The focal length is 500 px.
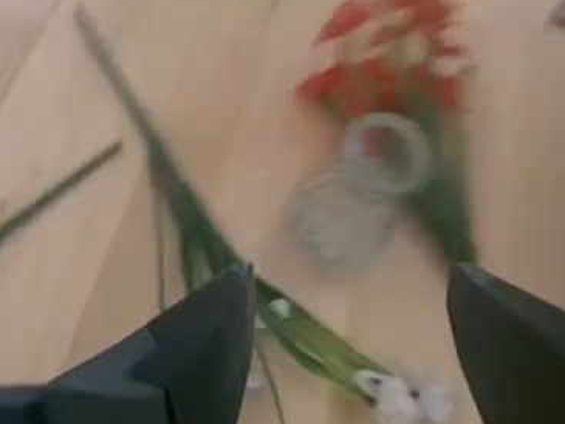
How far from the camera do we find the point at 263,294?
28.2 centimetres

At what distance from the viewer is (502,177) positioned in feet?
1.12

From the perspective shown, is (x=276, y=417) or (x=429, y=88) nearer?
(x=276, y=417)

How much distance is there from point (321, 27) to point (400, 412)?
0.26 metres

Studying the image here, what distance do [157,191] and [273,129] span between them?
3.32 inches

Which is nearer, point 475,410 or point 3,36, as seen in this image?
point 475,410

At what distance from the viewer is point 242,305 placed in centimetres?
9.3

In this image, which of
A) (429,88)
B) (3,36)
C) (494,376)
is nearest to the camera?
(494,376)

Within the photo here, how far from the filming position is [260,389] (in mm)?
265

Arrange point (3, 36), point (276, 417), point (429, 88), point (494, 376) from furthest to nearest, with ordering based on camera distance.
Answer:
point (429, 88) → point (3, 36) → point (276, 417) → point (494, 376)

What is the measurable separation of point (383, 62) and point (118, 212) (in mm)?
212

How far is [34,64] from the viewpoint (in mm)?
311

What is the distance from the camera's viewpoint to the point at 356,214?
0.31 metres

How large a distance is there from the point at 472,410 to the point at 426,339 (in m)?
0.05

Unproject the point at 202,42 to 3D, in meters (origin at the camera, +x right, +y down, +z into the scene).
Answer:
(-0.055, -0.115, 0.337)

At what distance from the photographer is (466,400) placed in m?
0.28

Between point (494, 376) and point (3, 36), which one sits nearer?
point (494, 376)

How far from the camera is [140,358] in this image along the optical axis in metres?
0.07

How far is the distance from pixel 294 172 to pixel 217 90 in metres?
0.07

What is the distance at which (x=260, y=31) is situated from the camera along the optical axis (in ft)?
1.14

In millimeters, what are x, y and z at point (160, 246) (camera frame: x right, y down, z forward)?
(-69, 20, 283)

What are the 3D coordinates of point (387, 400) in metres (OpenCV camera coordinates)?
(0.059, 0.104, 0.275)

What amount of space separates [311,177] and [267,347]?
10.9cm
